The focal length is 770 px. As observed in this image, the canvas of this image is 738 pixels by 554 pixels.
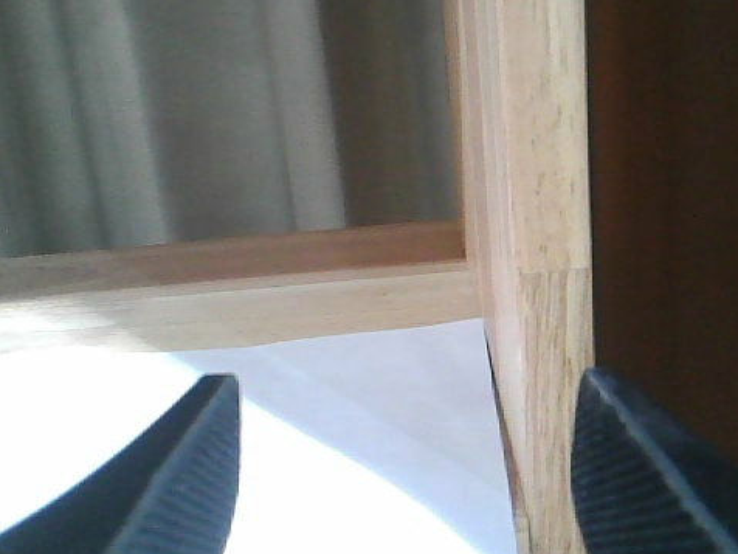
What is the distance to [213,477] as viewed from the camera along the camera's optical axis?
0.10m

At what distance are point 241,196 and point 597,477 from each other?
1.675 feet

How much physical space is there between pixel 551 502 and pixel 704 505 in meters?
0.12

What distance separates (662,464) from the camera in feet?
0.28

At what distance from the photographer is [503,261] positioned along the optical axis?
18.0 centimetres

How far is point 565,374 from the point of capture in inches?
6.66

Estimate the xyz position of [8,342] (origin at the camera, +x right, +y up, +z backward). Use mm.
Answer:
(-143, -26, -317)

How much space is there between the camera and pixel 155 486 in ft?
0.28

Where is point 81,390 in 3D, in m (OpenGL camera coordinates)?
(-0.111, -0.044, -0.307)

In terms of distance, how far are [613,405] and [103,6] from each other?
1.737 ft

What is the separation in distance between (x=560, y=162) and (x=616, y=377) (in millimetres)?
57

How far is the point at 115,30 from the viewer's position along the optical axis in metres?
0.54

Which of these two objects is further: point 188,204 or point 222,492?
point 188,204

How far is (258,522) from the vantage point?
0.806ft

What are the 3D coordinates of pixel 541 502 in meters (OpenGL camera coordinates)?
(0.043, -0.056, -0.194)

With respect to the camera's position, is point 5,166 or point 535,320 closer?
point 535,320

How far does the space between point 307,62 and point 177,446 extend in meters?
0.49

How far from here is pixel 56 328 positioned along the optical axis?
31.6cm

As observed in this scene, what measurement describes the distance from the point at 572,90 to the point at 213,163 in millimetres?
461

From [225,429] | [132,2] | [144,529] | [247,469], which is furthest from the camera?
[132,2]

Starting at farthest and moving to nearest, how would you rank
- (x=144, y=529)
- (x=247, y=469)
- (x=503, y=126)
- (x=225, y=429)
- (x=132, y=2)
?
(x=132, y=2) > (x=247, y=469) > (x=503, y=126) > (x=225, y=429) > (x=144, y=529)

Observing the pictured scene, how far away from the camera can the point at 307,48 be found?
54.7cm

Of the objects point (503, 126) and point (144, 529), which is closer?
point (144, 529)
